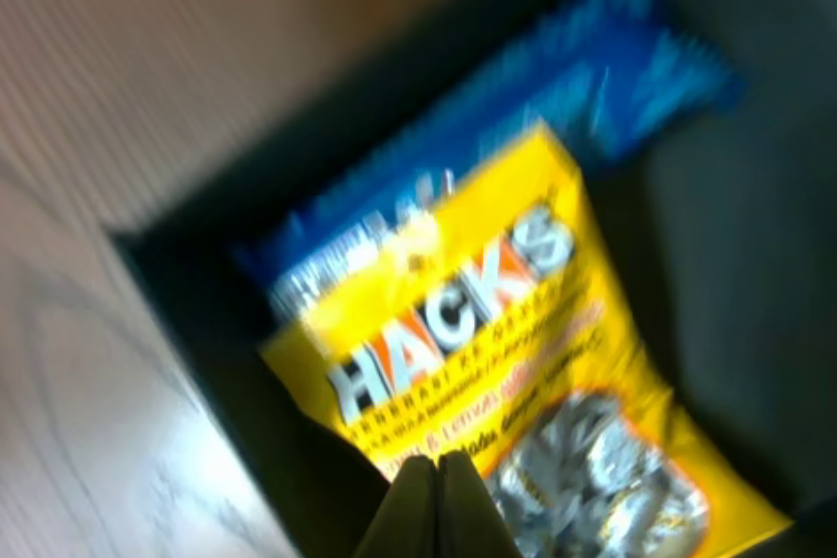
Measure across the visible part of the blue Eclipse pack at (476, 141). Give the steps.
True span ≈ 15.2 cm
Edge pixels: (245, 270), (674, 32)
Span in the image = sqrt((674 - 245)^2 + (270 - 32)^2) = 491 px
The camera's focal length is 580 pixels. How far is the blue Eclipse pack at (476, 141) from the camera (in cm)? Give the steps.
Depth = focal length * true span / span in the image = 580 * 15.2 / 491 = 18.0 cm
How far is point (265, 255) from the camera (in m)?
0.193
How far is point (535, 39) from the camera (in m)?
0.171
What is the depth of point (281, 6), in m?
0.230
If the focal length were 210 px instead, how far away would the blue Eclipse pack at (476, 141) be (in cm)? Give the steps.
Depth = focal length * true span / span in the image = 210 * 15.2 / 491 = 6.5 cm
